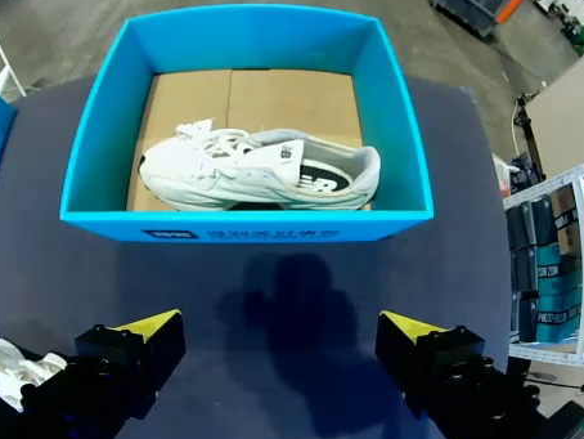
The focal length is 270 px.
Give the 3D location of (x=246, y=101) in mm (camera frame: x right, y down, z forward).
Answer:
(-70, -186, 393)

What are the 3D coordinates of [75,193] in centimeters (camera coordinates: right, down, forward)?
(-22.3, -2.6, 21.3)

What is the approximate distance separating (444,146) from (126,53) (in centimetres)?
54.5

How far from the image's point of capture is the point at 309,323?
1.115 ft

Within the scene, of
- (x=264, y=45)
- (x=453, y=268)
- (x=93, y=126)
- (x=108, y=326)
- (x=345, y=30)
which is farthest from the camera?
(x=453, y=268)

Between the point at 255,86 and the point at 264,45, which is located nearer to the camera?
the point at 264,45

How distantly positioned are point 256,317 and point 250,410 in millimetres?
139

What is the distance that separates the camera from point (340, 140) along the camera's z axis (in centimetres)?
39.8

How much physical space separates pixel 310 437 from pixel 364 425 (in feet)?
0.27

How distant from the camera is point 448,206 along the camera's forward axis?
1.329 feet

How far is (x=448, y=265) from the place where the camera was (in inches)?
15.03

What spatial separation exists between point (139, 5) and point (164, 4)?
0.25 metres

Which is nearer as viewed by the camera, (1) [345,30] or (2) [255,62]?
(1) [345,30]

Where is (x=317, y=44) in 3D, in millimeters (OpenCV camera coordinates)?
(41, -271, 357)

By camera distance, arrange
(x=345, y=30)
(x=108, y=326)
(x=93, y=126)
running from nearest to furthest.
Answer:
(x=93, y=126) < (x=108, y=326) < (x=345, y=30)

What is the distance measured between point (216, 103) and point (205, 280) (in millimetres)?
266

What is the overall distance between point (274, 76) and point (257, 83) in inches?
1.24

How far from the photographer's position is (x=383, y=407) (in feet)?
1.05

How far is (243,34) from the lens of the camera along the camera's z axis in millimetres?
327

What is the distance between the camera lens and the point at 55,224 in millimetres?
318

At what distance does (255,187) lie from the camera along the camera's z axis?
0.27 metres

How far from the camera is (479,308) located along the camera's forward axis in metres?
0.37

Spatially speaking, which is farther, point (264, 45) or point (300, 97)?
point (300, 97)
